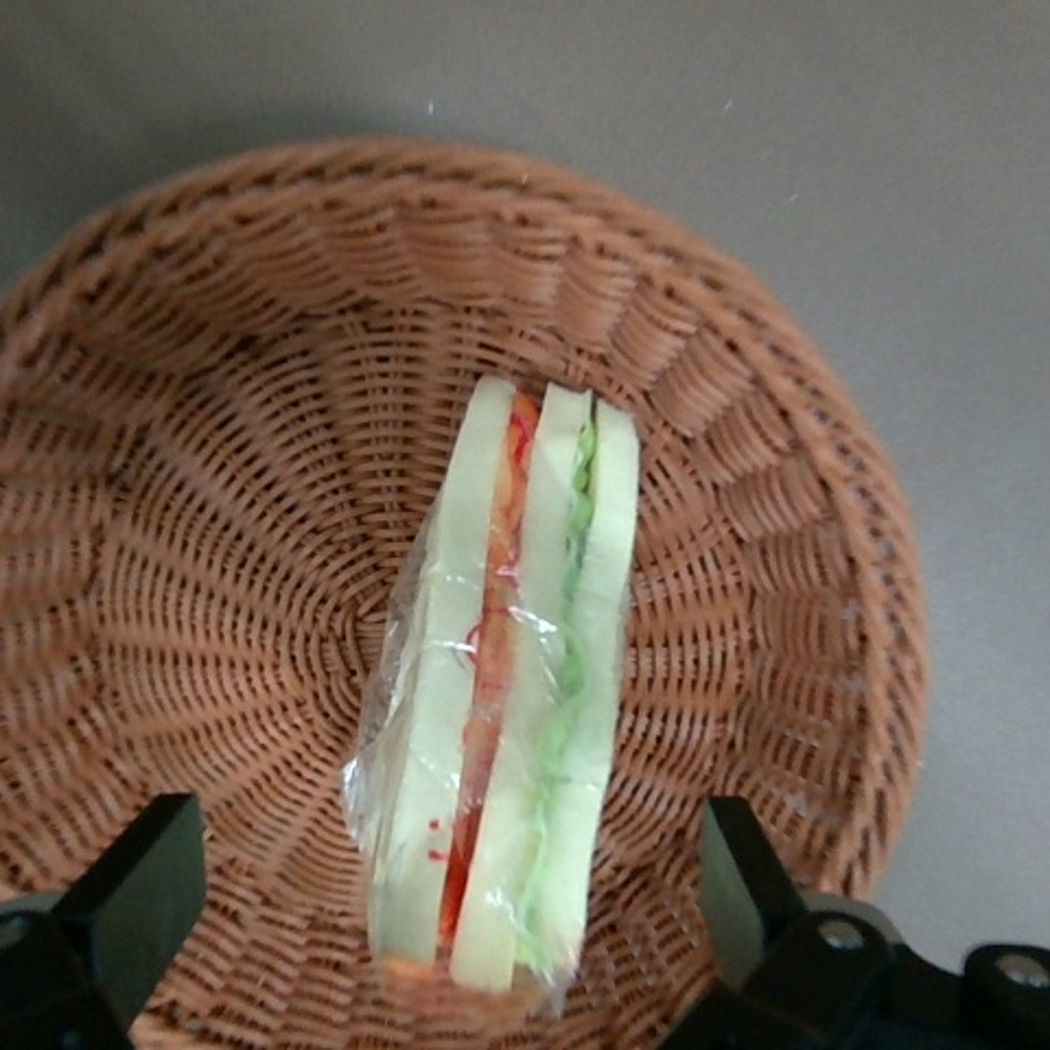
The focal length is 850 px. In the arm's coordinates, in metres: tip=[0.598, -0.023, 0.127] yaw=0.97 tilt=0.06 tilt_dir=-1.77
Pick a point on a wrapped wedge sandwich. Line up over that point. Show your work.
Wrapped wedge sandwich: pixel (499, 701)
Spot straight below the gripper: (475, 743)
Offset right in the picture ≈ 0.005 m
Offset up in the picture ≈ 0.008 m
Picture right, in the arm's axes = (cos(yaw), sin(yaw)) = (cos(0.97), sin(0.97)) = (0.565, 0.825)
Picture up, in the arm's axes = (-sin(yaw), cos(yaw)) = (-0.825, 0.565)
Move = offset right * picture right + offset up * picture up = 0.005 * (0.565, 0.825) + 0.008 * (-0.825, 0.565) = (-0.004, 0.009) m
Target = tip + move = (0.598, -0.023) + (-0.004, 0.009) = (0.594, -0.014) m
Distance to move = sqrt((-0.004)^2 + 0.009^2) = 0.010 m
Lined up already (within 0.02 m)? 0.010 < 0.02, so yes
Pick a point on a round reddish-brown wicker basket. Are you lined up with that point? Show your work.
Round reddish-brown wicker basket: pixel (125, 550)
Spot straight below the gripper: (475, 743)
Offset right in the picture ≈ -0.123 m
Offset up in the picture ≈ 0.027 m
Picture right, in the arm's axes = (cos(yaw), sin(yaw)) = (cos(0.97), sin(0.97)) = (0.565, 0.825)
Picture up, in the arm's axes = (-sin(yaw), cos(yaw)) = (-0.825, 0.565)
Move = offset right * picture right + offset up * picture up = -0.123 * (0.565, 0.825) + 0.027 * (-0.825, 0.565) = (-0.092, -0.086) m
Target = tip + move = (0.598, -0.023) + (-0.092, -0.086) = (0.506, -0.109) m
Distance to move = sqrt((-0.092)^2 + (-0.086)^2) = 0.126 m
Lined up (within 0.02 m)? 0.126 >= 0.02, so no
